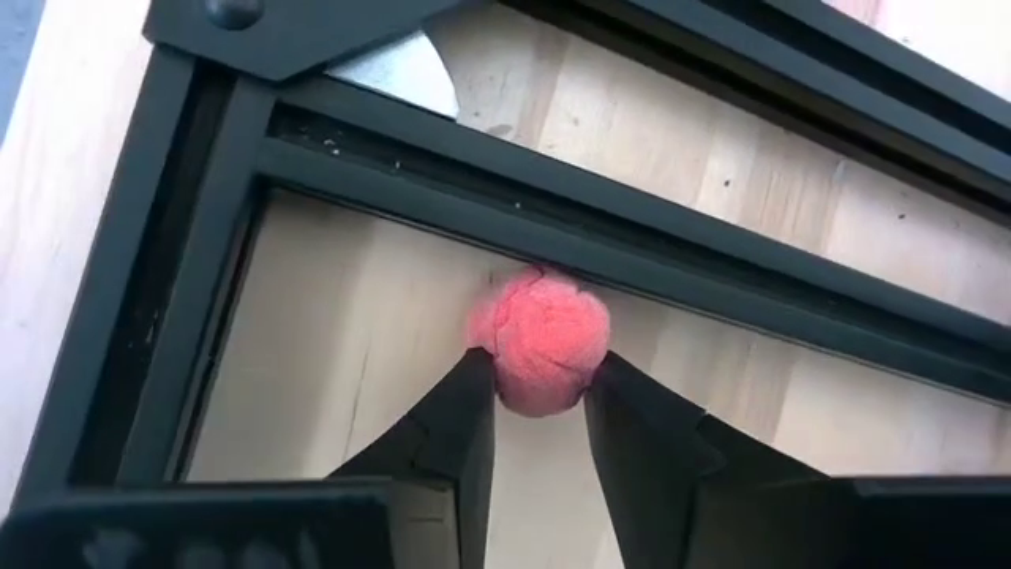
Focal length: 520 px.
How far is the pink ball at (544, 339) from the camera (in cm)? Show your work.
Actual size ≈ 2.7 cm
Endpoints: (506, 282), (581, 394)
Size in pixels = √((581 − 506)² + (394 − 282)²) = 135 px
Distance = focal length × actual size ÷ size in pixels = 520 × 2.7 ÷ 135 = 10.4 cm
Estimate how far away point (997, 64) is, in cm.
14.6
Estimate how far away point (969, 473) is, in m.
0.165
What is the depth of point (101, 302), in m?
0.083
